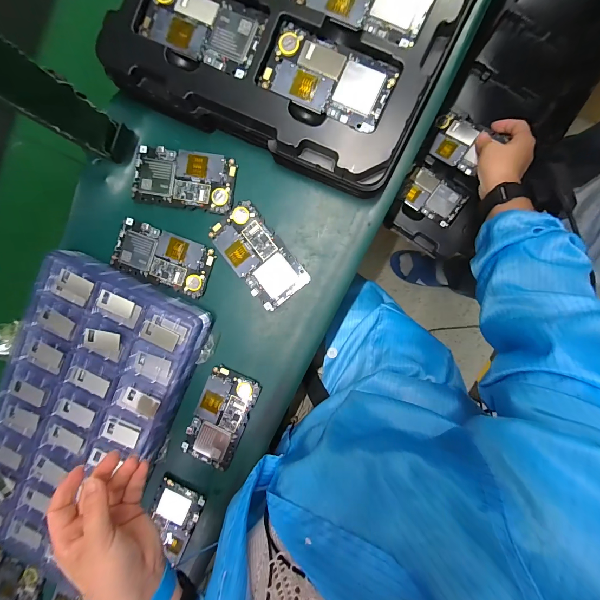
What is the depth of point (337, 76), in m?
0.294
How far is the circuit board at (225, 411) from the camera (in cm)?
38.4
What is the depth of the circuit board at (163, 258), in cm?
37.6
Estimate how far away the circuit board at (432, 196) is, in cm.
50.2
